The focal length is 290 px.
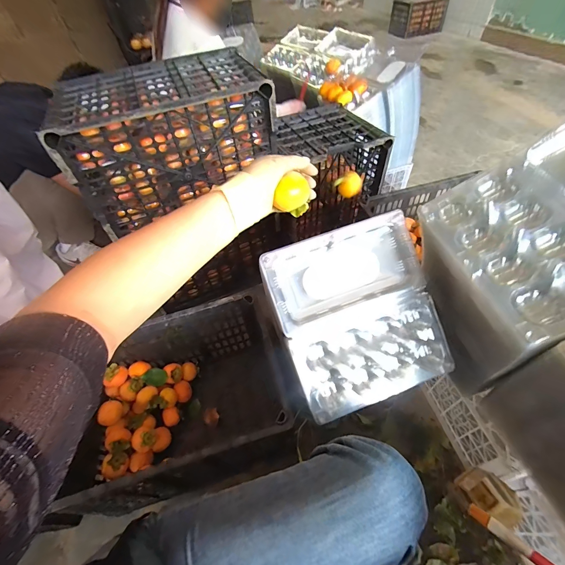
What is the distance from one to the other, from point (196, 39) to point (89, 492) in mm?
1289

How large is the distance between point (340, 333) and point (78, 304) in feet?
1.253

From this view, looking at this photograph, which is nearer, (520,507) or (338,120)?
(520,507)

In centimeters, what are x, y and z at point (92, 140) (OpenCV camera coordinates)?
(-41.1, -30.7, 63.3)

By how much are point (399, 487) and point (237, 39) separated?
2.306m

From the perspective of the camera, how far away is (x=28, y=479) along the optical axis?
0.158 m

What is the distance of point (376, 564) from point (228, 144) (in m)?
0.820

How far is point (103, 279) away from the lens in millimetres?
277

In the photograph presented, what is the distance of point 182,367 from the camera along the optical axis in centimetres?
89.7

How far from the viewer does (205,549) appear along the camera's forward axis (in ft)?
1.224

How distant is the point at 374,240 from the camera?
51.0 centimetres

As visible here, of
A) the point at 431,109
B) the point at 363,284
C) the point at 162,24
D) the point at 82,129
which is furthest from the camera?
the point at 431,109

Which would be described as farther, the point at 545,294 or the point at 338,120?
the point at 338,120

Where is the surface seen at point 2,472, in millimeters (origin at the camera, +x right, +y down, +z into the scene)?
(-141, 96, 147)

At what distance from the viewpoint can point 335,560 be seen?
12.32 inches

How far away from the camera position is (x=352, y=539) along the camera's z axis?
0.311 m

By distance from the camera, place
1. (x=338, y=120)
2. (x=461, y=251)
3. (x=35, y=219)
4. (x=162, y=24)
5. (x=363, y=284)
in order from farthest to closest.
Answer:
(x=35, y=219) → (x=162, y=24) → (x=338, y=120) → (x=363, y=284) → (x=461, y=251)

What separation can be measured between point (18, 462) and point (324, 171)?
35.68 inches

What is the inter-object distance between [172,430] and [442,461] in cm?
74.0

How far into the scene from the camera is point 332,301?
0.517m

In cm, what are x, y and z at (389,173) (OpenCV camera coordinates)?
(52.5, -53.2, 143.0)

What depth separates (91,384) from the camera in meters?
0.233
